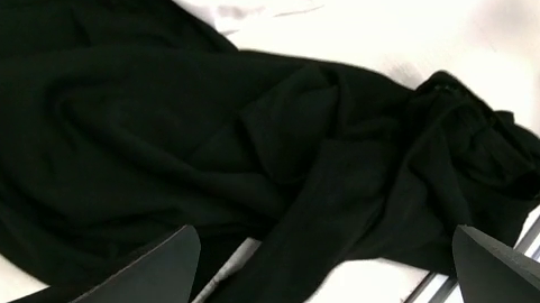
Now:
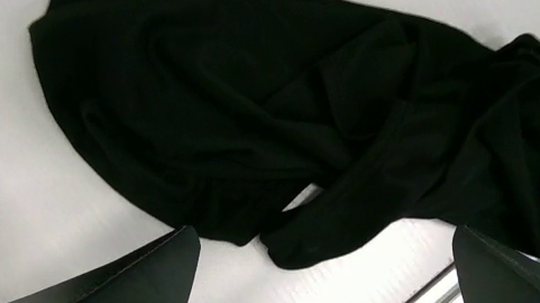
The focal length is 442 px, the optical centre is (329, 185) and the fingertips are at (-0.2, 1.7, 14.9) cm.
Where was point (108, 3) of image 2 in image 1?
[5, 68]
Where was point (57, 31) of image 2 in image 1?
out of view
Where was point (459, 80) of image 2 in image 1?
[384, 116]
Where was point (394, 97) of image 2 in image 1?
[321, 138]
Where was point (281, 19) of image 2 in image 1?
[198, 73]
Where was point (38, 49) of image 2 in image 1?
out of view
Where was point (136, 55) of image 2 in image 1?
[40, 119]
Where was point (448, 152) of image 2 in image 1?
[384, 187]
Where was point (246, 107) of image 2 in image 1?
[168, 163]
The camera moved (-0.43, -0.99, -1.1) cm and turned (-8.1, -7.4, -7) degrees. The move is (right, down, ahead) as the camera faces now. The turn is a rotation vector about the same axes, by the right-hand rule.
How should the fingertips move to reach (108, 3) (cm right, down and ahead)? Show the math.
Same point in image 1: (5, 68)
Lens distortion: small
With the camera's turn undone = (5, 68) rotated by (8.1, 7.4, 7) degrees = (91, -24)
Parallax in y = -24 - 3 = -27 px
Pixels from centre = -24 - 185 = -209 px
Depth = (focal length * move down - pixels from centre * move ahead) / parallax = (442 * (-0.99) - (-209) * (-1.1)) / (-27) = (-437.58 - 229.9) / (-27) = -667.48 / (-27) = 24.7 cm
Right of the camera ~ -12.5 cm
Down from the camera ~ -10.3 cm
Offset = (right, down, depth) - fingertips = (-12.5, -10.3, 24.7) - (-0.2, 1.7, 14.9) = (-12.3, -12.0, 9.8) cm
Would closing now pinch that exact spot? no
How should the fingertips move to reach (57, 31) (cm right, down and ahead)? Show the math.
Same point in image 1: out of view, so can't triangulate
Estimated depth ~ 24.2 cm
Right of the camera ~ -15.1 cm
Down from the camera ~ -8.5 cm
Offset = (right, down, depth) - fingertips = (-15.1, -8.5, 24.2) - (-0.2, 1.7, 14.9) = (-14.9, -10.2, 9.3) cm
Would closing now pinch that exact spot? no
